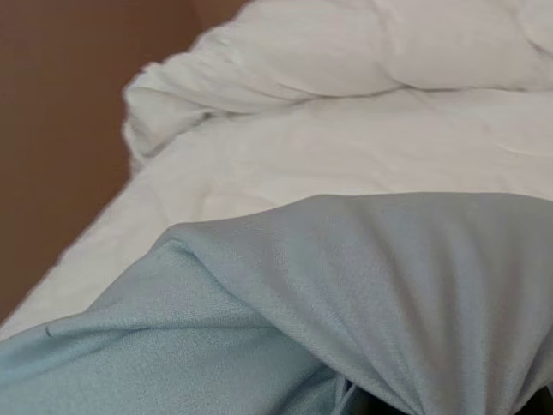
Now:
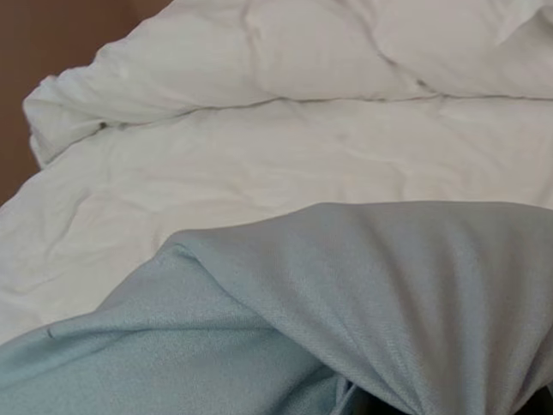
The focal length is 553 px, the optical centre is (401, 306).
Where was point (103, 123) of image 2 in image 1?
[208, 113]
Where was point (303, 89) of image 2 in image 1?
[435, 77]
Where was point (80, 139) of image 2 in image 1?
[184, 129]
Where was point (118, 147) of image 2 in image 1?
[231, 139]
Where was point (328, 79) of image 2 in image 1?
[465, 66]
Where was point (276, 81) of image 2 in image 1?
[406, 68]
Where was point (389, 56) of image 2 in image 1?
[535, 41]
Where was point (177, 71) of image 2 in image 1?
[297, 57]
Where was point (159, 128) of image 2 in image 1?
[273, 118]
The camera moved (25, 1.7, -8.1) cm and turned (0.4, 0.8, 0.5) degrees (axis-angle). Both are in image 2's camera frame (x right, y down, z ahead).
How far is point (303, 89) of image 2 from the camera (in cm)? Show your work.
In image 1: (435, 77)
Lens distortion: small
With the camera's turn undone = (435, 77) rotated by (-0.4, -0.8, -0.5) degrees = (425, 81)
Parallax in x = 425 - 303 = 122 px
Pixels from centre = 425 - 401 = 24 px
Depth = (focal length * move right - pixels from centre * move ahead) / parallax = (553 * 25 - 24 * (-8.1)) / 122 = (13825 - (-194.4)) / 122 = 14019.4 / 122 = 114.9 cm
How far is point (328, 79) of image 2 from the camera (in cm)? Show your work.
In image 1: (465, 66)
Lens distortion: small
With the camera's turn undone = (465, 66) rotated by (-0.4, -0.8, -0.5) degrees = (455, 70)
Parallax in x = 455 - 328 = 127 px
Pixels from centre = 455 - 401 = 54 px
Depth = (focal length * move right - pixels from centre * move ahead) / parallax = (553 * 25 - 54 * (-8.1)) / 127 = (13825 - (-437.4)) / 127 = 14262.4 / 127 = 112.3 cm
